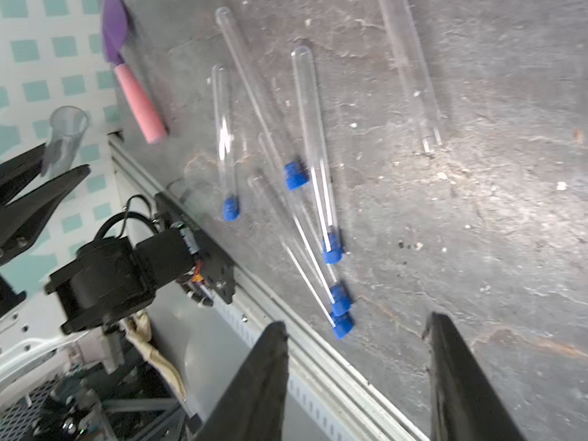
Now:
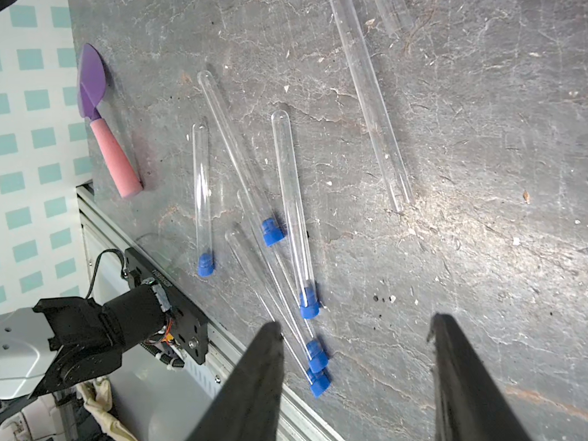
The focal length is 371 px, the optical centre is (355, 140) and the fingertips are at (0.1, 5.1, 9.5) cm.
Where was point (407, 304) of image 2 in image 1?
[434, 252]
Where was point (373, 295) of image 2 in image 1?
[398, 242]
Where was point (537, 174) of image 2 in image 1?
out of view
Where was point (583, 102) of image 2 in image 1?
out of view
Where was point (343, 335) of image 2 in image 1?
[367, 281]
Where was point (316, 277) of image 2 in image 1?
[340, 223]
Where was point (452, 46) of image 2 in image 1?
out of view
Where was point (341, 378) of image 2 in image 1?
[364, 322]
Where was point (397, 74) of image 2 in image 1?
out of view
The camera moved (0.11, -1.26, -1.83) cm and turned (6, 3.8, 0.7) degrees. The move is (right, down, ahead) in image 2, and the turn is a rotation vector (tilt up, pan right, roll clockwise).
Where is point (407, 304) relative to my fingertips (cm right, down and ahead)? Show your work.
Match in image 1: (434, 252)
Lens distortion: small, but non-square pixels can throw off triangulation
Depth ≈ 25.7 cm
Right of the camera ≈ 3.6 cm
Down from the camera ≈ 10.6 cm
From the fingertips = (right, down, depth) - fingertips = (3.6, 10.6, 25.7) - (0.1, 5.1, 9.5) = (3.5, 5.5, 16.2) cm
Between the fingers? no
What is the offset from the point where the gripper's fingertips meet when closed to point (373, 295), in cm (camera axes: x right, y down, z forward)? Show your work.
Match in image 1: (398, 242)
Lens distortion: small, but non-square pixels can throw off triangulation
Depth ≈ 27.5 cm
Right of the camera ≈ 1.3 cm
Down from the camera ≈ 10.7 cm
From the fingertips = (right, down, depth) - fingertips = (1.3, 10.7, 27.5) - (0.1, 5.1, 9.5) = (1.2, 5.6, 18.0) cm
Between the fingers? no
